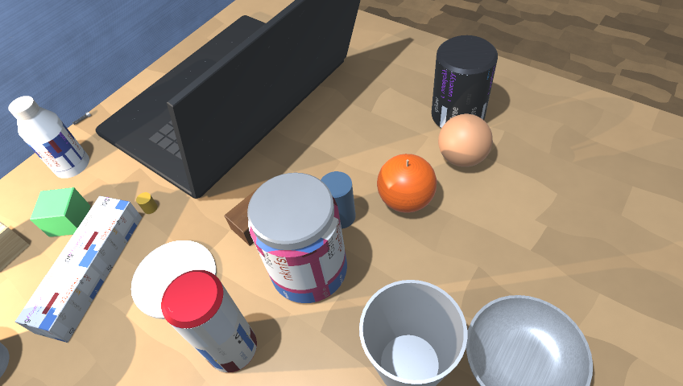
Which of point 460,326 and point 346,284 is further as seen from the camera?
point 346,284

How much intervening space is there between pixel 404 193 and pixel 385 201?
0.032m

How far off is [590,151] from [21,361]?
71.8cm

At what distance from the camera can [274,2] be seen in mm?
892

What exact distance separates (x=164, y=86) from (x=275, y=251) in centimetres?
43.9

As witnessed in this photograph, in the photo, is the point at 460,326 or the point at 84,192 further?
the point at 84,192

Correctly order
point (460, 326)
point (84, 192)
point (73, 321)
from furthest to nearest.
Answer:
point (84, 192) → point (73, 321) → point (460, 326)

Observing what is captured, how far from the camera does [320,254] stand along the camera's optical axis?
0.458 metres

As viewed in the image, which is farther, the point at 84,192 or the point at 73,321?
the point at 84,192

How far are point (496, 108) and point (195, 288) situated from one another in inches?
19.08

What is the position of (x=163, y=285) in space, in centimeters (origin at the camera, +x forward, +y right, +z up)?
(56.1, -20.7, -10.7)

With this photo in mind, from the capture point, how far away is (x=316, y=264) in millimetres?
469

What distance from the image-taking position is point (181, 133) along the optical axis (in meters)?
0.490

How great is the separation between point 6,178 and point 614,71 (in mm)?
1916

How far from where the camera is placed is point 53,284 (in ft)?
1.757

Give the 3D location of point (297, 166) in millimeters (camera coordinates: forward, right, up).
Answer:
(655, -59, 36)

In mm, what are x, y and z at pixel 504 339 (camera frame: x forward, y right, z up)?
(491, 165, -149)

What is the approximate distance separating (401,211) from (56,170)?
47.3cm

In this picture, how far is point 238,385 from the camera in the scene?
0.491 m

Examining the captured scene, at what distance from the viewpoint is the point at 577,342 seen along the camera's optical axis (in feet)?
1.525

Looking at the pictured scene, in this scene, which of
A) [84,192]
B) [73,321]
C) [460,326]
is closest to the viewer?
[460,326]

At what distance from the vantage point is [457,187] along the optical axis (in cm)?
61.1

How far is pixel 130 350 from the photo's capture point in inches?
20.57
